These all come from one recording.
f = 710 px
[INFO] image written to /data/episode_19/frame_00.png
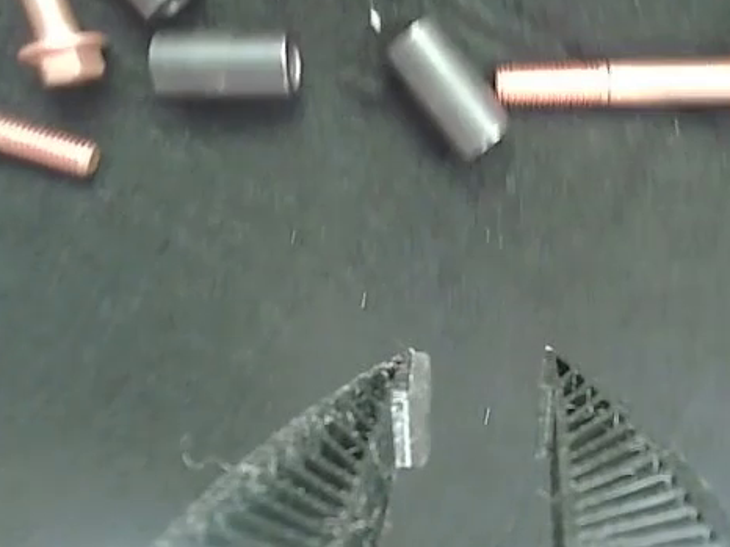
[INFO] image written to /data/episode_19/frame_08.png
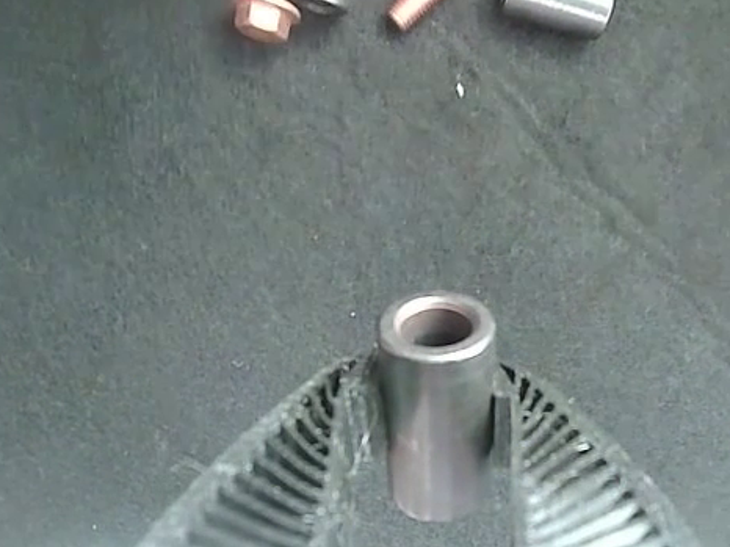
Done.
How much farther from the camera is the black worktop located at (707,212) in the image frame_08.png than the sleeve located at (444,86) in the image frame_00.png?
8 centimetres
